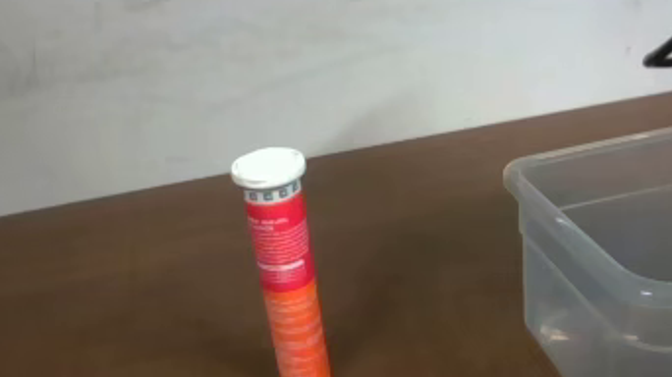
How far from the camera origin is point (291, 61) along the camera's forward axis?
606mm

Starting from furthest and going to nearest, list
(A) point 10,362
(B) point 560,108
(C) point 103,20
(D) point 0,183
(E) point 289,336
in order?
(B) point 560,108 → (D) point 0,183 → (C) point 103,20 → (A) point 10,362 → (E) point 289,336

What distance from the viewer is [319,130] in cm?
63.7

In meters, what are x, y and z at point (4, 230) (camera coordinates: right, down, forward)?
(-0.310, 0.040, 0.581)

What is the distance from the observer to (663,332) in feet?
0.802

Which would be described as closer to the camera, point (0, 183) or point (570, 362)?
point (570, 362)

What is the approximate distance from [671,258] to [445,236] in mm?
151

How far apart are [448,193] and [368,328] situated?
18.4cm

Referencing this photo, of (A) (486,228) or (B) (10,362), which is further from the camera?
(A) (486,228)

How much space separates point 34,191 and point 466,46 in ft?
1.451

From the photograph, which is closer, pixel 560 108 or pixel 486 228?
pixel 486 228

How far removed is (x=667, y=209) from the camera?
37.3 centimetres

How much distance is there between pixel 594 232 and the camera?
368 millimetres

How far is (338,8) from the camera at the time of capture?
59.5 cm

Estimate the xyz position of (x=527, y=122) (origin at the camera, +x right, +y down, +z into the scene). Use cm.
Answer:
(19.1, -6.5, 65.3)

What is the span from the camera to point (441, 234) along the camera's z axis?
48.1 centimetres

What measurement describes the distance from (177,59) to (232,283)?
23.9 centimetres

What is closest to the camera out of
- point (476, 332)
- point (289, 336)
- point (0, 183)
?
point (289, 336)

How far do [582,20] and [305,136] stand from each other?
0.291 meters

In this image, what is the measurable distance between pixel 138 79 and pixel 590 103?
0.453 meters

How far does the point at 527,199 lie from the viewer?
320mm

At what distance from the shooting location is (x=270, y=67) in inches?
23.81

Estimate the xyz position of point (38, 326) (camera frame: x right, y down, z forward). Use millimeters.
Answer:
(-211, 98, 436)
